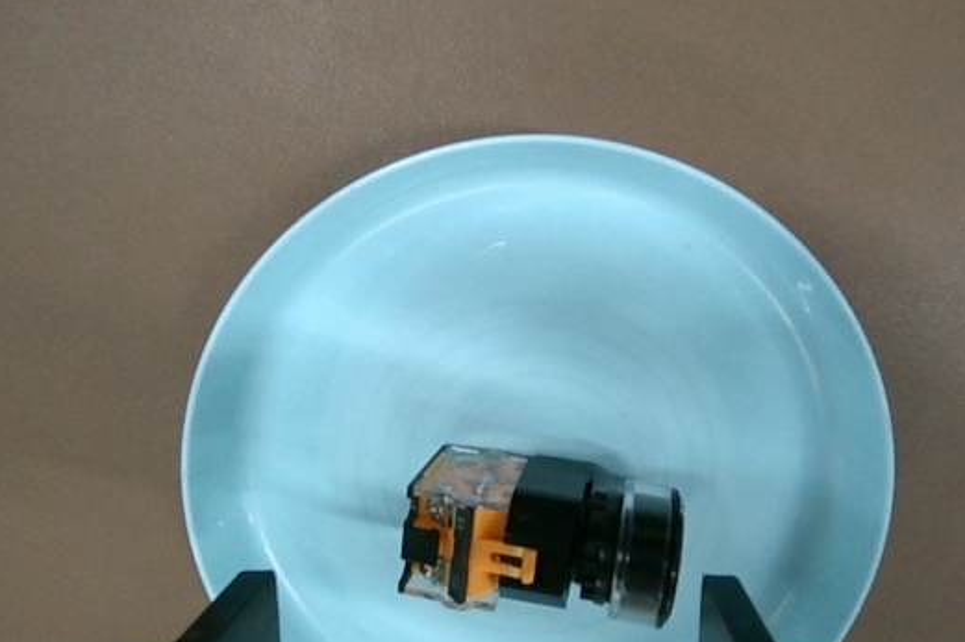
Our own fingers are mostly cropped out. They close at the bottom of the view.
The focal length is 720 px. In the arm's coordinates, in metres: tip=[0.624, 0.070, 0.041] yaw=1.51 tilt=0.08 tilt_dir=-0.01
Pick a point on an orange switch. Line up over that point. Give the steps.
Orange switch: pixel (543, 531)
Where the gripper would land: (490, 594)
Gap right in the picture: about 0.012 m
Gap up in the picture: about 0.016 m
Picture right, in the arm's axes = (cos(yaw), sin(yaw)) = (cos(1.51), sin(1.51)) = (0.061, 0.998)
Picture up, in the arm's axes = (-sin(yaw), cos(yaw)) = (-0.998, 0.061)
Move = gap right * picture right + gap up * picture up = 0.012 * (0.061, 0.998) + 0.016 * (-0.998, 0.061) = (-0.015, 0.013) m
Target = tip + move = (0.624, 0.070) + (-0.015, 0.013) = (0.609, 0.083) m
Distance to move = sqrt((-0.015)^2 + 0.013^2) = 0.01985 m
Lined up to begin with (within 0.02 m)? 0.01985 < 0.02, so yes
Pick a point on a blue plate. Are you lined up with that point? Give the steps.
Blue plate: pixel (493, 241)
Where the gripper would land: (490, 594)
Gap right in the picture: about 0.001 m
Gap up in the picture: about 0.083 m
Picture right, in the arm's axes = (cos(yaw), sin(yaw)) = (cos(1.51), sin(1.51)) = (0.061, 0.998)
Picture up, in the arm's axes = (-sin(yaw), cos(yaw)) = (-0.998, 0.061)
Move = gap right * picture right + gap up * picture up = 0.001 * (0.061, 0.998) + 0.083 * (-0.998, 0.061) = (-0.083, 0.006) m
Target = tip + move = (0.624, 0.070) + (-0.083, 0.006) = (0.541, 0.076) m
Distance to move = sqrt((-0.083)^2 + 0.006^2) = 0.083 m
Lined up (within 0.02 m)? 0.083 >= 0.02, so no
